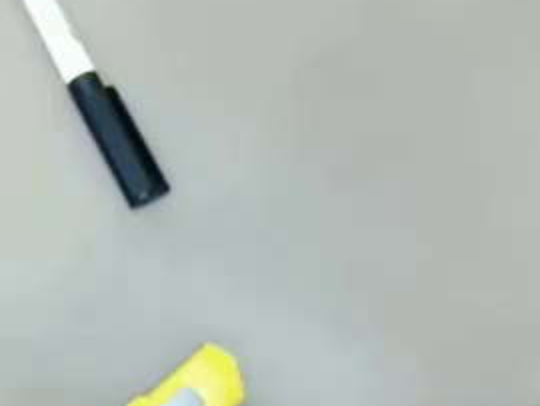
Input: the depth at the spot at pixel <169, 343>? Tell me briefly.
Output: 24.3 centimetres from the camera.
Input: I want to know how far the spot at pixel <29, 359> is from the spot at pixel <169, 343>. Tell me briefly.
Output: 4.8 centimetres
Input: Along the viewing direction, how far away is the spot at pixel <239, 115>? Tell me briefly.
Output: It's 26.9 centimetres away.
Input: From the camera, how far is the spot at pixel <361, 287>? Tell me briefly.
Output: It's 26.6 centimetres away.
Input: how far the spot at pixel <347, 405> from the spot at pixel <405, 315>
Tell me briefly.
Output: It comes to 4.0 centimetres.
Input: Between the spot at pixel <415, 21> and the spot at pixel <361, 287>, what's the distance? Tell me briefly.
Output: About 11.6 centimetres, straight-line.
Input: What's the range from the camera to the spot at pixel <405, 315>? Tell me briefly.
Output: About 26.8 centimetres from the camera.
